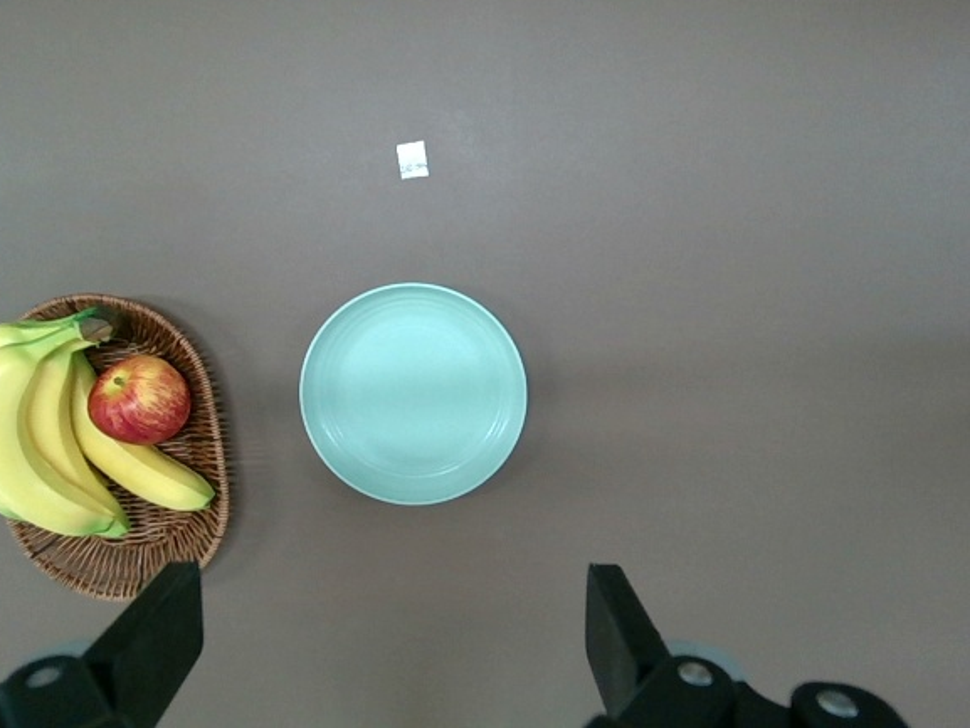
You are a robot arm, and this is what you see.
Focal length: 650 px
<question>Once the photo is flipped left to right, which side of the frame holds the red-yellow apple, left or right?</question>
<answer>Right.</answer>
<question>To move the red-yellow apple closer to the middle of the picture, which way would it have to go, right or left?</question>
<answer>Right.</answer>
